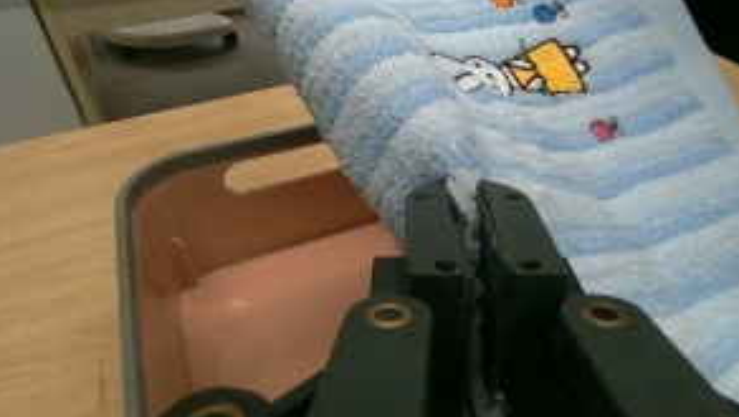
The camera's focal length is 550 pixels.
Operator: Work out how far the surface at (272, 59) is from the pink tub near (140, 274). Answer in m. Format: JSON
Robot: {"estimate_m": 1.676}
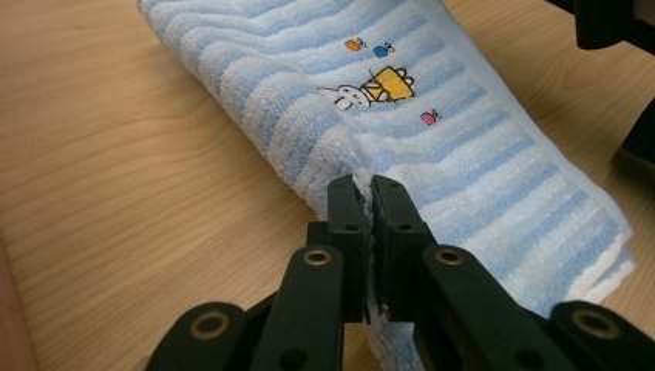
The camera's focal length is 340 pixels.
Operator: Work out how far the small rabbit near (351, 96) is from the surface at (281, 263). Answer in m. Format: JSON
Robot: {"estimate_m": 0.097}
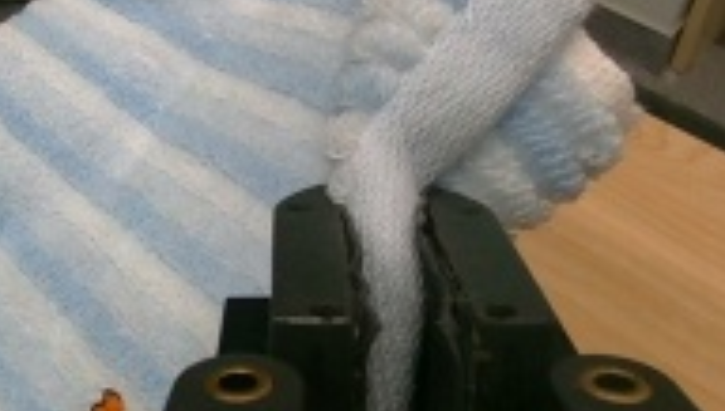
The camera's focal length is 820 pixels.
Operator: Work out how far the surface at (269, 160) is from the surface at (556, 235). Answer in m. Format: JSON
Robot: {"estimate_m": 0.212}
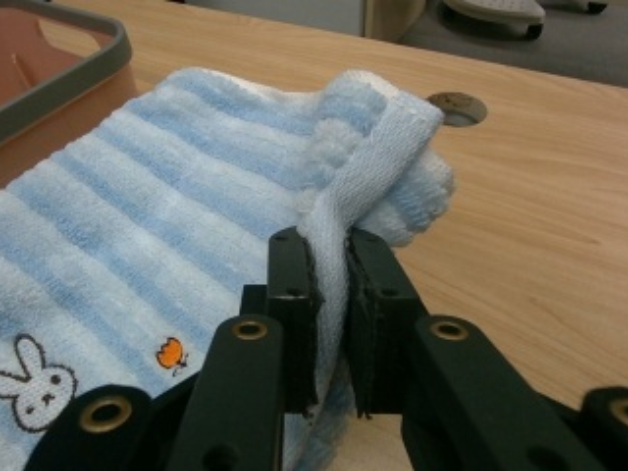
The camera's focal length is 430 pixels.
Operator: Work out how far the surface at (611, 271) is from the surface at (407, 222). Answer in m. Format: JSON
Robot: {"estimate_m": 0.179}
